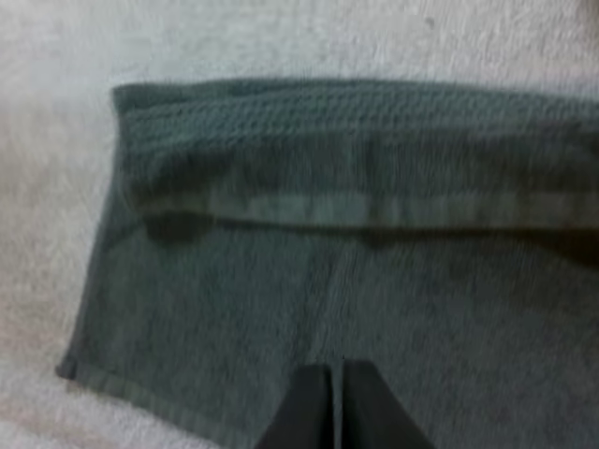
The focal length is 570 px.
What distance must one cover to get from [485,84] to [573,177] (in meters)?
0.062

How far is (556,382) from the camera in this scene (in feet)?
0.856

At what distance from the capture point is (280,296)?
312 millimetres

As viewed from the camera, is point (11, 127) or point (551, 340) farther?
point (11, 127)

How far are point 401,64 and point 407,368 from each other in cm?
15.5

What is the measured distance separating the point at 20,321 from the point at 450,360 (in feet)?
0.889

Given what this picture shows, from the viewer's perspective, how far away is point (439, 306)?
0.924 ft

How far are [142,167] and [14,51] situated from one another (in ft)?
0.468

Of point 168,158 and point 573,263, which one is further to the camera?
point 168,158

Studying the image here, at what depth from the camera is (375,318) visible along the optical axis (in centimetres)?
29.2

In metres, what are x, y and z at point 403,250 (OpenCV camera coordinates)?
(0.050, 0.009, 0.290)

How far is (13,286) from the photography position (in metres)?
0.375

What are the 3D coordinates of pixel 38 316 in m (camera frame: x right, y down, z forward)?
(-0.170, 0.053, 0.366)

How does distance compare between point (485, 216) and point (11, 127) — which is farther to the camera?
point (11, 127)

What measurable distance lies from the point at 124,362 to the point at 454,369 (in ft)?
0.635

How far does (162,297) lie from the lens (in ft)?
1.111

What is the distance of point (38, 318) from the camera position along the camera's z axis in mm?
366

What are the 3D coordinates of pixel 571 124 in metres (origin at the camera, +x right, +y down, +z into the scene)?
(0.121, -0.050, 0.263)

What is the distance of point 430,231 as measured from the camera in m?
0.286

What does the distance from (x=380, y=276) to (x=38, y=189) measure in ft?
0.762

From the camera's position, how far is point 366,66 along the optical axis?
11.93 inches
